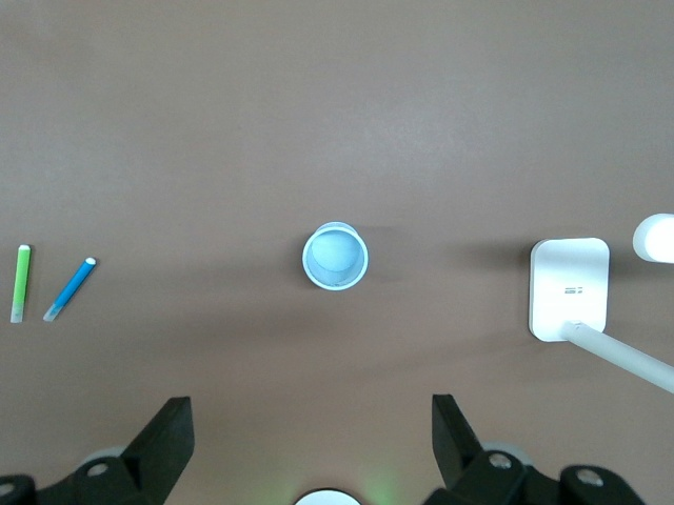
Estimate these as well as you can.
[request] What's the camera's distance to point <281, 202>? (Unit: millimeters)
[reply] 649 mm
[request] depth from camera for point <472, 243>
(Unit: millimeters)
[reply] 657 mm
[request] Do you see a blue cup anywhere? Write 1 for yes and 0 for no.
[reply] 1
